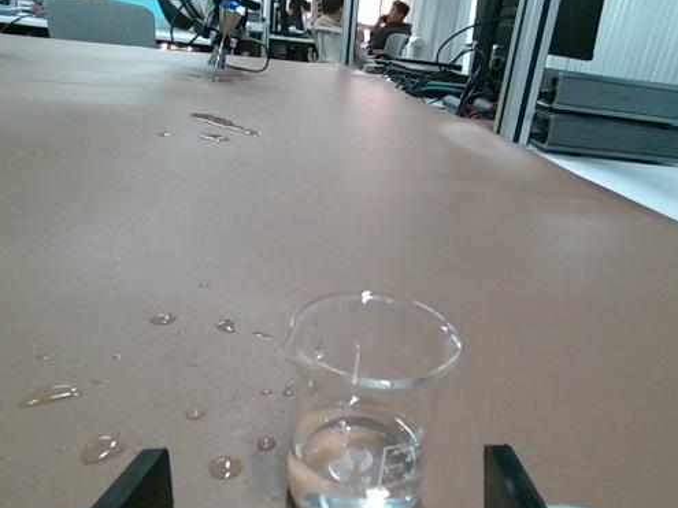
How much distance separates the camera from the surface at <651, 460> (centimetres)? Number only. 20.0
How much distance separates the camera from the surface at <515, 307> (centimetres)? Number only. 30.6
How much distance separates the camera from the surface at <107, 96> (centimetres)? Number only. 80.6
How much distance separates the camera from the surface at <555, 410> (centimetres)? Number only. 22.4
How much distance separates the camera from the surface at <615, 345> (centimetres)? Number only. 27.7
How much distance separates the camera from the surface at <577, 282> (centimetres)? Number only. 34.7
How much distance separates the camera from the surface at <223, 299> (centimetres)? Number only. 28.5
